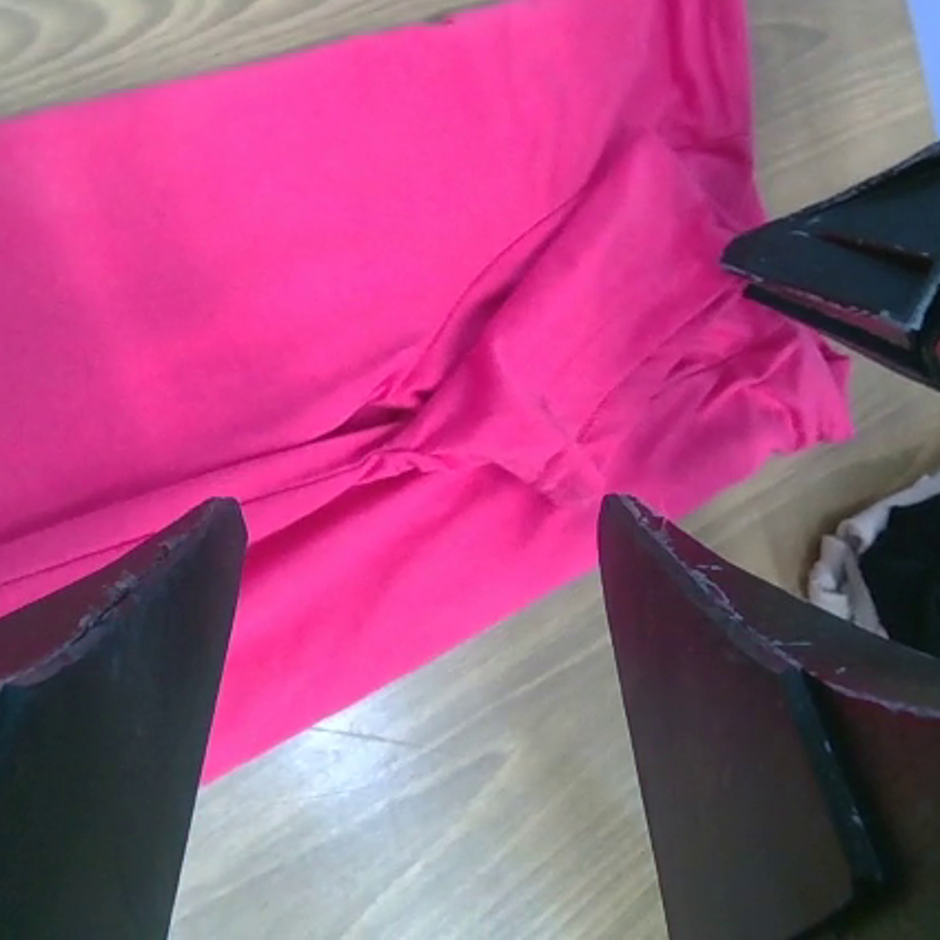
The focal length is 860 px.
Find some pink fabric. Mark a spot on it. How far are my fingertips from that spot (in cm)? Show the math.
Where the fingertips would meet: pixel (413, 503), depth ≈ 14.9 cm
Pink fabric: pixel (391, 291), depth ≈ 29.4 cm
Forward = object depth - fingertip depth = 29.4 - 14.9 = 14.5 cm
Right of the fingertips ≈ -0.9 cm
Down from the fingertips ≈ -5.5 cm
Distance = √(forward² + right² + down²) = √(14.5² + (-0.9)² + (-5.5)²) = 15.5 cm
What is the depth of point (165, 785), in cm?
10.5
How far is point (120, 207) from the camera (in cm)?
25.2
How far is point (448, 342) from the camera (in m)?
0.300
